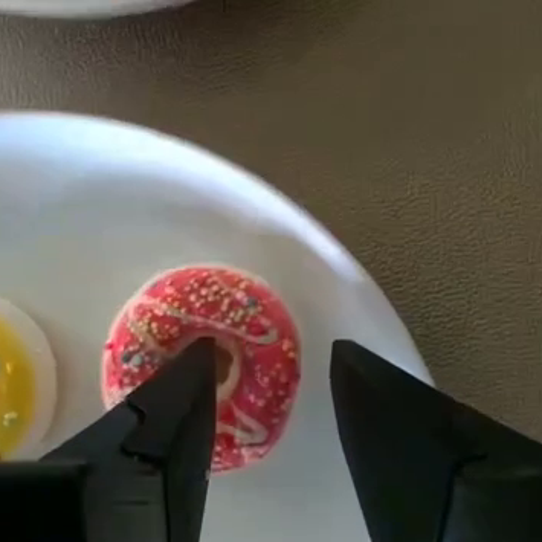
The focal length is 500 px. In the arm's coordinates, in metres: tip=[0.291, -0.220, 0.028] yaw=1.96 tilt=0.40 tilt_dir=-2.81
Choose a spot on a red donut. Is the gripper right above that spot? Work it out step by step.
Red donut: pixel (267, 367)
Where the gripper would land: (281, 363)
Offset right in the picture ≈ -0.003 m
Offset up in the picture ≈ -0.001 m
Picture right, in the arm's axes = (cos(yaw), sin(yaw)) = (cos(1.96), sin(1.96)) = (-0.379, 0.925)
Picture up, in the arm's axes = (-sin(yaw), cos(yaw)) = (-0.925, -0.379)
Move = offset right × picture right + offset up × picture up = -0.003 × (-0.379, 0.925) + (-0.001) × (-0.925, -0.379) = (0.002, -0.002) m
Target = tip + move = (0.291, -0.220) + (0.002, -0.002) = (0.293, -0.222) m
Length of the move = √(0.002² + (-0.002)²) = 0.003 m
Lined up (within 0.02 m)? 0.003 < 0.02, so yes
